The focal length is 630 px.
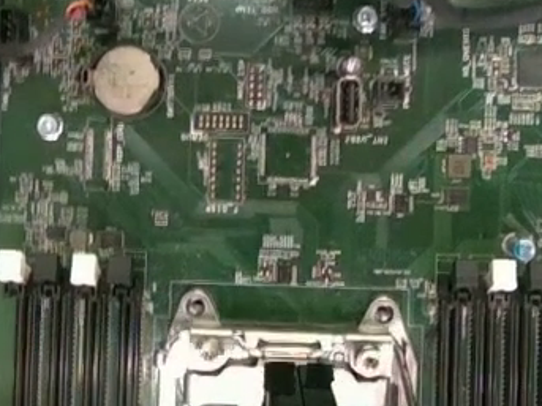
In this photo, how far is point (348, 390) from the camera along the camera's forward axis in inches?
7.22

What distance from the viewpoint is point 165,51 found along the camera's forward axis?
187mm

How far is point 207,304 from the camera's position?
0.189m

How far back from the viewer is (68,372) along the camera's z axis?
0.189 metres

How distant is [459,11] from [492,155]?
0.147ft

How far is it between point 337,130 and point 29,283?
9.9 centimetres

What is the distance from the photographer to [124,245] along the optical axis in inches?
7.44

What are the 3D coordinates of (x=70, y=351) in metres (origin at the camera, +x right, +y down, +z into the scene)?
(-0.059, 0.043, 0.188)

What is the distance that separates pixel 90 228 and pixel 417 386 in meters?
0.108

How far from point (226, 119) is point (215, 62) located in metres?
0.018

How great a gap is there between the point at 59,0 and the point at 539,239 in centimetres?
16.2

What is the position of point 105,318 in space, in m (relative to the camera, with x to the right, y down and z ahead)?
(-0.049, 0.034, 0.187)

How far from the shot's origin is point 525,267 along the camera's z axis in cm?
17.5

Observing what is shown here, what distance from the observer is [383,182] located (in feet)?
0.619

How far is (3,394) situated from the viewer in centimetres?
18.9

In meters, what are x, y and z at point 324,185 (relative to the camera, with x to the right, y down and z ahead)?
(0.016, -0.005, 0.189)

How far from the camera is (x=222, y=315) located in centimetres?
19.0

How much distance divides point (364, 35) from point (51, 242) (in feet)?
0.371
